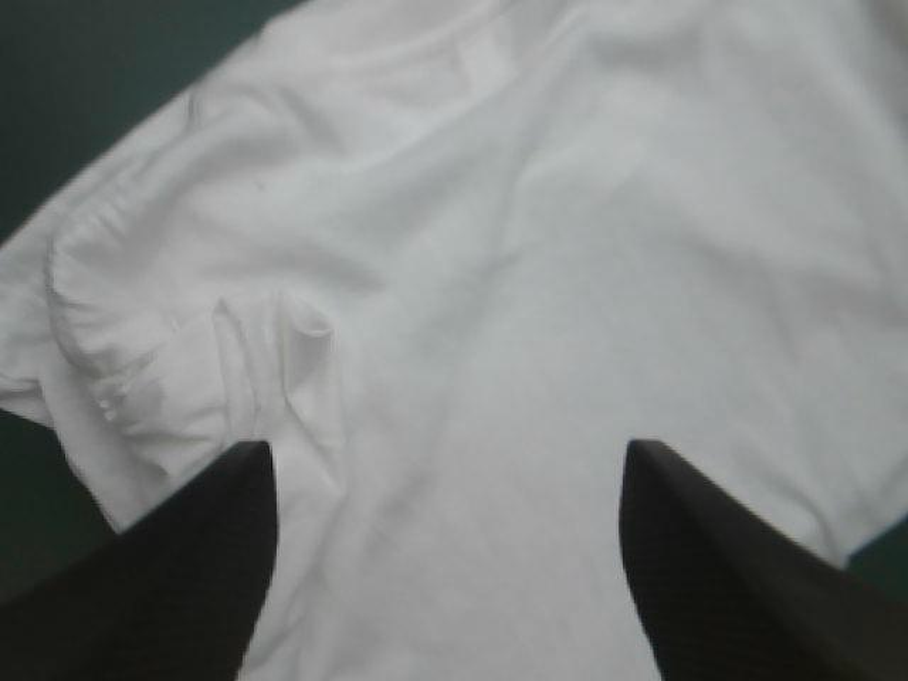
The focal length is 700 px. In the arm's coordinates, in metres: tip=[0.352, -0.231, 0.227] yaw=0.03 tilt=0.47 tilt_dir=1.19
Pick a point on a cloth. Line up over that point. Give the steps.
Cloth: pixel (443, 248)
Going straight down, the gripper lands at: (380, 419)
Error right in the image ≈ 0.024 m
Error up in the image ≈ 0.061 m
Image right, in the arm's axes = (cos(yaw), sin(yaw)) = (cos(0.03), sin(0.03)) = (1.000, 0.030)
Image up, in the arm's axes = (-sin(yaw), cos(yaw)) = (-0.030, 1.000)
Move = error right * image right + error up * image up = 0.024 * (1.000, 0.030) + 0.061 * (-0.030, 1.000) = (0.022, 0.062) m
Target = tip + move = (0.352, -0.231) + (0.022, 0.062) = (0.374, -0.169) m
Length of the move = sqrt(0.022^2 + 0.062^2) = 0.066 m
Lined up before the move (within 0.02 m)? 0.066 >= 0.02, so no
